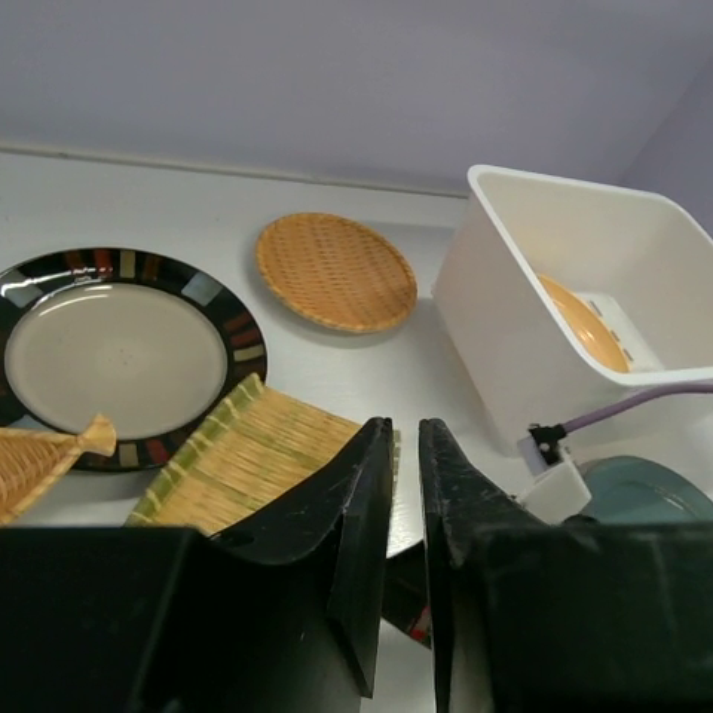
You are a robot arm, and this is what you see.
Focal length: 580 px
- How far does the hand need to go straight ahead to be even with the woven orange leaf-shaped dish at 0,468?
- approximately 9.5 cm
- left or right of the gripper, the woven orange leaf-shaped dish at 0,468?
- left
